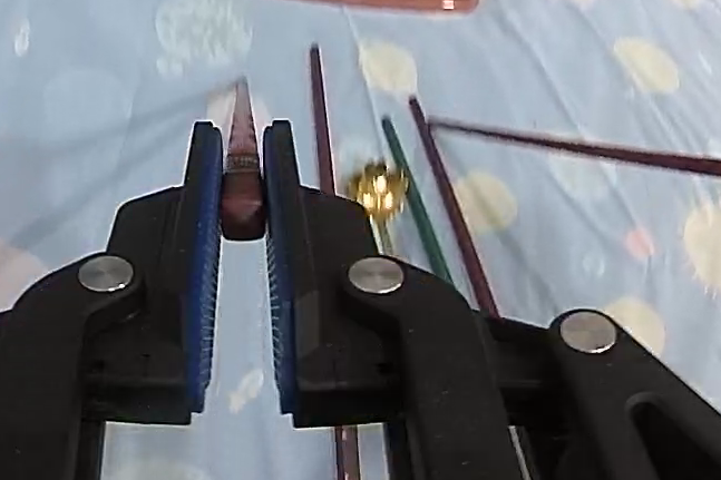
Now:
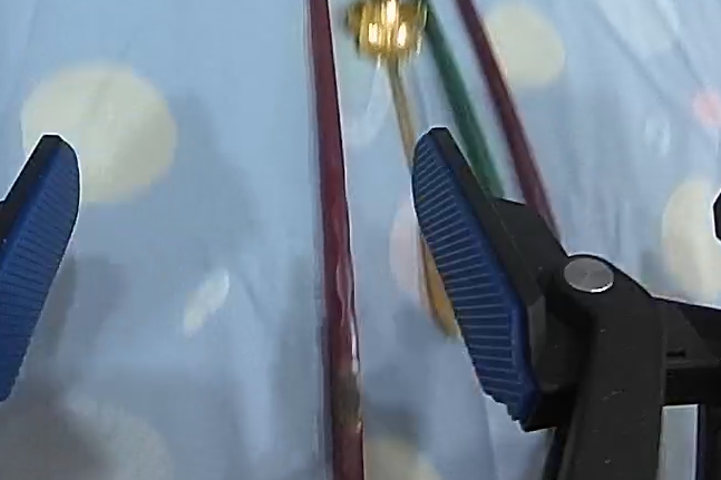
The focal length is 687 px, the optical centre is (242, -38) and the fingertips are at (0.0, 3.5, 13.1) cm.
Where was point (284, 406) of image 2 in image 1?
[303, 461]
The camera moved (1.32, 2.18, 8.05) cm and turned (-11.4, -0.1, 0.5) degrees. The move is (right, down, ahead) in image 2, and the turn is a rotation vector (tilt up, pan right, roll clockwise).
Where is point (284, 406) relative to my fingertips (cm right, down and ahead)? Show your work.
In image 1: (303, 461)
Lens distortion: too large to triangulate
Depth by eye ≈ 15.8 cm
Right of the camera ≈ 1.1 cm
Down from the camera ≈ 12.0 cm
Offset = (right, down, depth) − fingertips = (1.1, 12.0, 15.8) − (0.0, 3.5, 13.1) = (1.1, 8.5, 2.7) cm
Is that point where the fingertips would close? no
